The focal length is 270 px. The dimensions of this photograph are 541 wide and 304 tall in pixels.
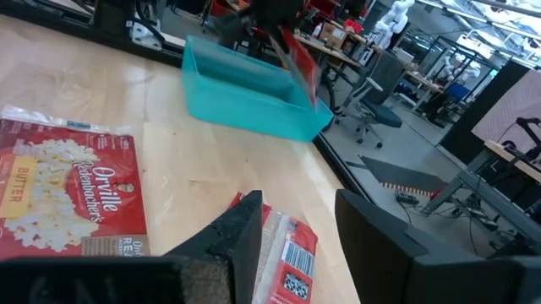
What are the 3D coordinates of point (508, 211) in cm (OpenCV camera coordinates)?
(175.8, 43.2, 200.5)

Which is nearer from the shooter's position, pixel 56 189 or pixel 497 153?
pixel 56 189

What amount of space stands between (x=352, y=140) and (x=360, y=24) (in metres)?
1.79

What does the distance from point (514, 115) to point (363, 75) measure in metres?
2.64

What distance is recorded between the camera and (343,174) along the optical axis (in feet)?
1.48

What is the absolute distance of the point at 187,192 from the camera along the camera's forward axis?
0.927 ft

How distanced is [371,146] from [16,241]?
343.9cm

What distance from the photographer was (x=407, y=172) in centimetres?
313.1

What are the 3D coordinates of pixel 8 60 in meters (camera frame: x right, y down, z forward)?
(-0.309, -0.109, 0.317)

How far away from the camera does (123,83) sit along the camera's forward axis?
1.288ft

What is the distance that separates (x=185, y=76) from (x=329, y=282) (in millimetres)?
367

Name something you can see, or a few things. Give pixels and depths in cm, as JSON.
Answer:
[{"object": "silvery bag", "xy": [287, 252], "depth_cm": 25.9}]

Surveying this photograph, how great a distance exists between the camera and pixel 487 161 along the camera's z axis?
221.2 centimetres

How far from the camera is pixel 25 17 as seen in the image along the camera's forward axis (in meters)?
0.40

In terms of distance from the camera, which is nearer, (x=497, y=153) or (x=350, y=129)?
(x=497, y=153)

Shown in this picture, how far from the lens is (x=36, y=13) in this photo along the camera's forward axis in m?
0.40

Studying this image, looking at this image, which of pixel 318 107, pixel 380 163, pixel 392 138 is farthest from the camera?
pixel 392 138

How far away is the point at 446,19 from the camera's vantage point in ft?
15.52
